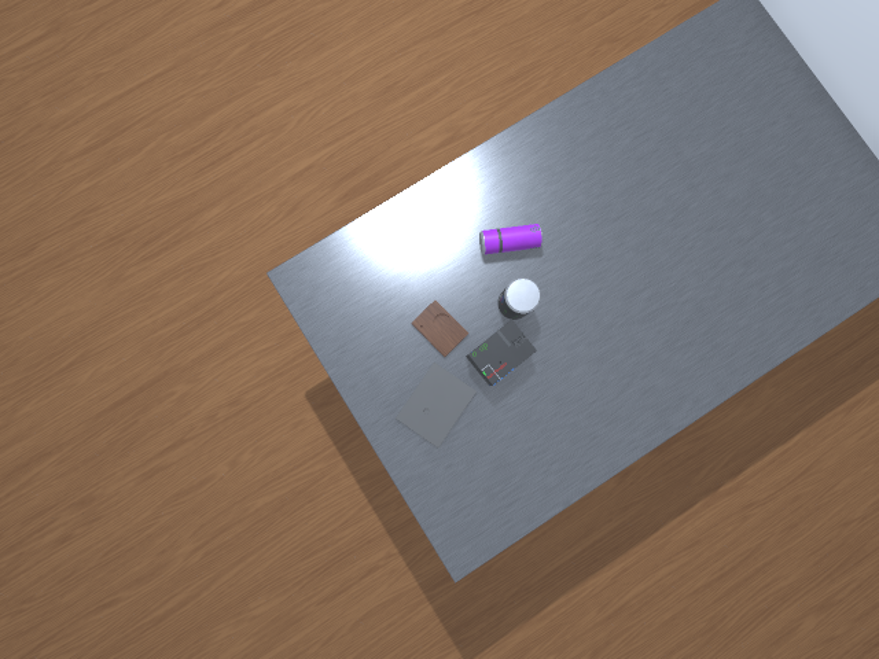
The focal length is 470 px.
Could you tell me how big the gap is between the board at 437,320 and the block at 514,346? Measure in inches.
1.2in.
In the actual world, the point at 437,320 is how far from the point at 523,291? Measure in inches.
8.2in.
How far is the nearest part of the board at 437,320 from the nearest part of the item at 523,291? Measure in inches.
3.4in.
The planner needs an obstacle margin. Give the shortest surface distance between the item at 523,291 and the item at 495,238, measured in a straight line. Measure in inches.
3.0in.
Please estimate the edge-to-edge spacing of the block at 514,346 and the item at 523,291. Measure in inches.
0.5in.
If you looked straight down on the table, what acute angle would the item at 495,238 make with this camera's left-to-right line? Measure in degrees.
7 degrees.
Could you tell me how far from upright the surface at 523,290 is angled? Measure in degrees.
90 degrees.
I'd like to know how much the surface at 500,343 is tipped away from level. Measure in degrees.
0 degrees.
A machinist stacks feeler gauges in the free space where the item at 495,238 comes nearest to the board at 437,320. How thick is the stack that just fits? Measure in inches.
5.7in.
